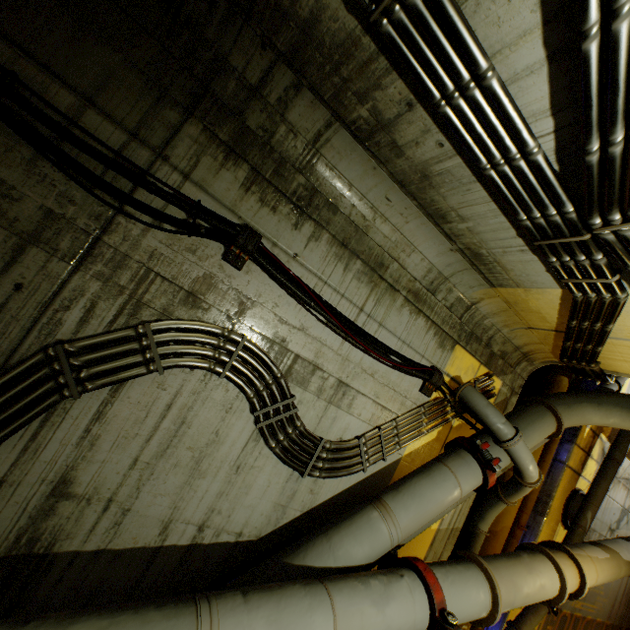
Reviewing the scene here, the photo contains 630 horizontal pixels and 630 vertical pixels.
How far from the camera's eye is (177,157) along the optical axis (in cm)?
266

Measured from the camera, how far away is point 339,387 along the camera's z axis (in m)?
3.62

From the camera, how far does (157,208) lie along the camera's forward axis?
2.63m

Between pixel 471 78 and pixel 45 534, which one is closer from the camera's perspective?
pixel 471 78

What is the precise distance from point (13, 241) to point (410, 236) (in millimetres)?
3617

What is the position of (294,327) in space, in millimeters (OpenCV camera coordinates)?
(-211, 129, 3297)

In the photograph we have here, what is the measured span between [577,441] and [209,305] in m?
7.62

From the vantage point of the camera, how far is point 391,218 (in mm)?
3568

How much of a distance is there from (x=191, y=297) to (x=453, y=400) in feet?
12.1

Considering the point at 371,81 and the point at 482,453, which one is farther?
the point at 482,453

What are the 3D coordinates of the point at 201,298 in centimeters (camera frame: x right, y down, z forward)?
(-103, -15, 285)

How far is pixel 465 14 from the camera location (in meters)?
1.70

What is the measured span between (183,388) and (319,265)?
1.79 metres

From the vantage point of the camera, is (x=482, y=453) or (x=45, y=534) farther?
(x=482, y=453)

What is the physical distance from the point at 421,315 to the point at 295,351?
1809 mm

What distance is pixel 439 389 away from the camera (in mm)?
4262

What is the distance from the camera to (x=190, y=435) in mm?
2920

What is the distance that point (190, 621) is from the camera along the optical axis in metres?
2.00

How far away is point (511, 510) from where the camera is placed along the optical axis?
5.02 m

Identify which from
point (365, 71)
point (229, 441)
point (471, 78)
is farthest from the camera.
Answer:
point (229, 441)

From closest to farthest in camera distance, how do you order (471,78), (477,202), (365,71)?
(471,78)
(365,71)
(477,202)

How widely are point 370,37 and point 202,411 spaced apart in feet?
10.5

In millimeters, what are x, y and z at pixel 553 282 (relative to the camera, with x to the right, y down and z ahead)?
(2509, -347, 3311)
